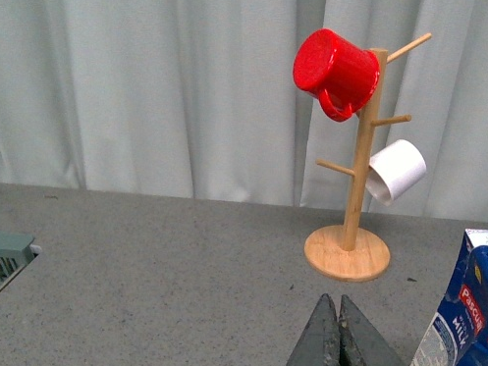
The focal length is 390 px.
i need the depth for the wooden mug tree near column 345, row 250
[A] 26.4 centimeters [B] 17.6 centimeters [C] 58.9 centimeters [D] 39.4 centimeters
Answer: C
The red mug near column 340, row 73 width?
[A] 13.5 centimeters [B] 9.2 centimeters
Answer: B
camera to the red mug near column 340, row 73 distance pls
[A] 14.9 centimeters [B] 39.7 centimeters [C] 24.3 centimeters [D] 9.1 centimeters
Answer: B
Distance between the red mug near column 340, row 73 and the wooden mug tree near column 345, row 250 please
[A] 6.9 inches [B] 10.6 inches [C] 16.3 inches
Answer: B
